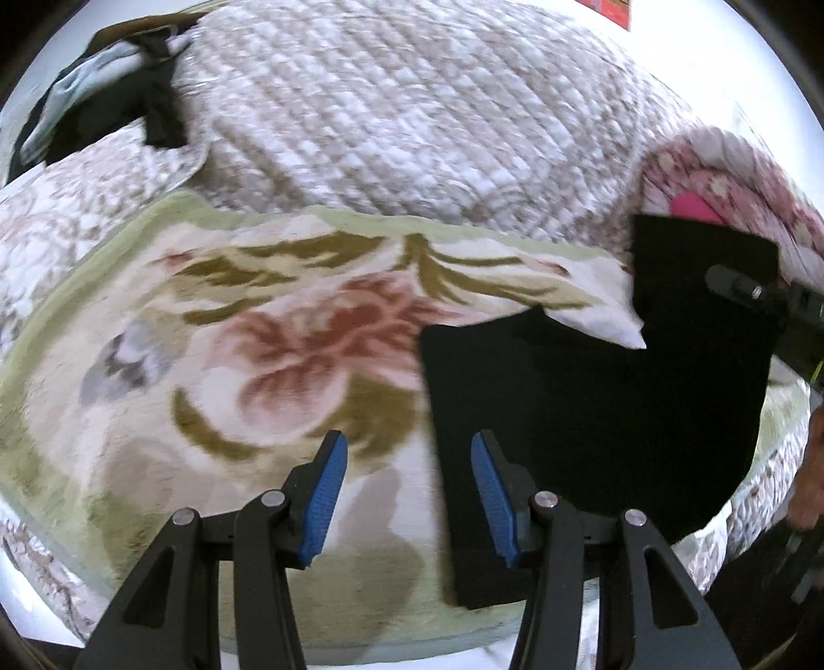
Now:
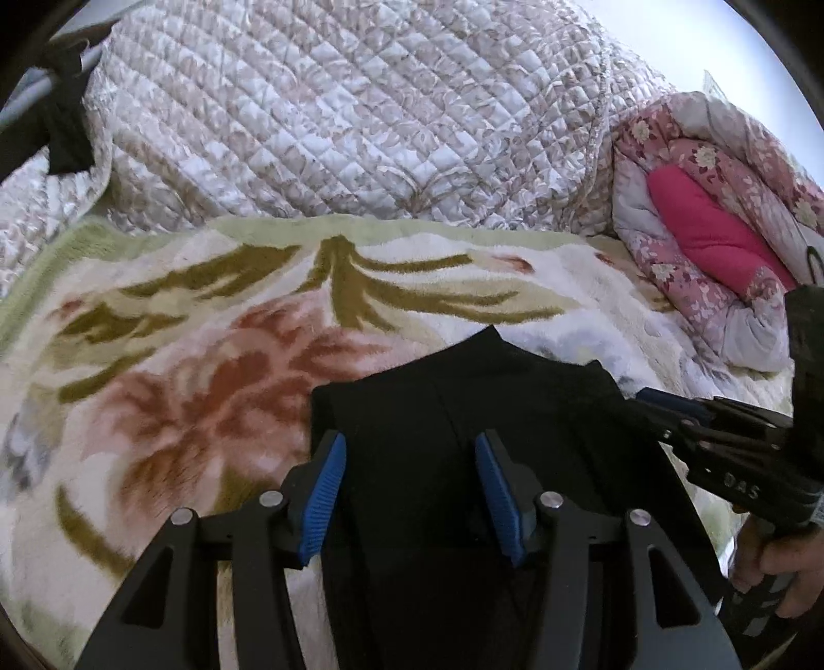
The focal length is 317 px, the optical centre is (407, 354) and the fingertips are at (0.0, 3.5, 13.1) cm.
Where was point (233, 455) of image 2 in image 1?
[359, 368]
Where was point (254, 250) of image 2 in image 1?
[348, 235]
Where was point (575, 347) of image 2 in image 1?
[600, 332]
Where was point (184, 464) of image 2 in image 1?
[308, 378]
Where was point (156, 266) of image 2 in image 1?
[268, 235]
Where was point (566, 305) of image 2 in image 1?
[593, 301]
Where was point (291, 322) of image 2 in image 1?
[391, 289]
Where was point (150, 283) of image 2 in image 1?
[265, 247]
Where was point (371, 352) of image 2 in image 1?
[453, 316]
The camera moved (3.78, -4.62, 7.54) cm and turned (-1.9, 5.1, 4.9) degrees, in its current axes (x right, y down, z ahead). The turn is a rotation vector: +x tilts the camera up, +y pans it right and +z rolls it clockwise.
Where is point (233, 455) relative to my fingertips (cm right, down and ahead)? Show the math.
In image 1: (359, 368)
Lens distortion: too large to triangulate
Estimated depth: about 14.3 cm
Right of the camera: about -9.2 cm
Down from the camera: about 5.4 cm
From the fingertips = (right, down, depth) - fingertips = (-9.2, 5.4, 14.3) - (0.0, 3.5, 13.1) = (-9.2, 1.9, 1.2) cm
Would the fingertips close on that exact spot? no
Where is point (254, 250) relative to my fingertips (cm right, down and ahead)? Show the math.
In image 1: (348, 235)
Lens distortion: too large to triangulate
Estimated depth: about 29.3 cm
Right of the camera: about -16.0 cm
Down from the camera: about -11.0 cm
From the fingertips = (right, down, depth) - fingertips = (-16.0, -11.0, 29.3) - (0.0, 3.5, 13.1) = (-16.0, -14.5, 16.2) cm
Would the fingertips close on that exact spot? no
